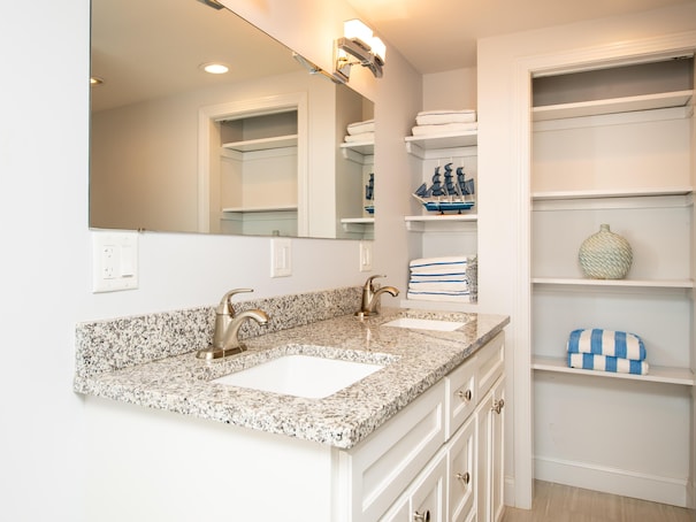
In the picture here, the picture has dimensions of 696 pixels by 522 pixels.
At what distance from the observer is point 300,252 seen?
5.45 ft

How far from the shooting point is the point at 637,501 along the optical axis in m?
2.34

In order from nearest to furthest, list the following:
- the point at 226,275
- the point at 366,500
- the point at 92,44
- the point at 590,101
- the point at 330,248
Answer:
the point at 366,500 → the point at 92,44 → the point at 226,275 → the point at 330,248 → the point at 590,101

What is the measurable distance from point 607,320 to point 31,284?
2.48 m

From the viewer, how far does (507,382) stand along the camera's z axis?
91.6 inches

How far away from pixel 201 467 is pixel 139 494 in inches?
6.6

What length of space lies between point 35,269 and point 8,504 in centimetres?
40

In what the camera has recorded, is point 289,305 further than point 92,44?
Yes

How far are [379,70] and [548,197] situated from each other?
3.43 feet

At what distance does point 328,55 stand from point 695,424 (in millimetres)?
2189

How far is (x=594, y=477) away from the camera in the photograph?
246 centimetres

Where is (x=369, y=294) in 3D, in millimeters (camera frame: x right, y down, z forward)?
(86, 133, 1913)

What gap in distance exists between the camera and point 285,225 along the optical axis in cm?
157

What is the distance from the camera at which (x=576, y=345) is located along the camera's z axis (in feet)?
7.61

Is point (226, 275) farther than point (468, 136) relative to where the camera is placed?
No

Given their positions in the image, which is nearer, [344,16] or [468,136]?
[344,16]

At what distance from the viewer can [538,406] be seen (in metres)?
2.61

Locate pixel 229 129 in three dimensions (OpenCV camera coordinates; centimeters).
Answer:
(-33, -36, 135)

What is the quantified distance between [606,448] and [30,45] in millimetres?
2803

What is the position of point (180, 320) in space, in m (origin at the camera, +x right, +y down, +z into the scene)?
(-0.39, 0.14, 1.15)

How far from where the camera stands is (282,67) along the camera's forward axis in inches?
60.0

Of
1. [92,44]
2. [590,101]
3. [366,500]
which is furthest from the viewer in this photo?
[590,101]

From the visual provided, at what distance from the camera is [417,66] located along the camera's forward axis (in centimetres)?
267
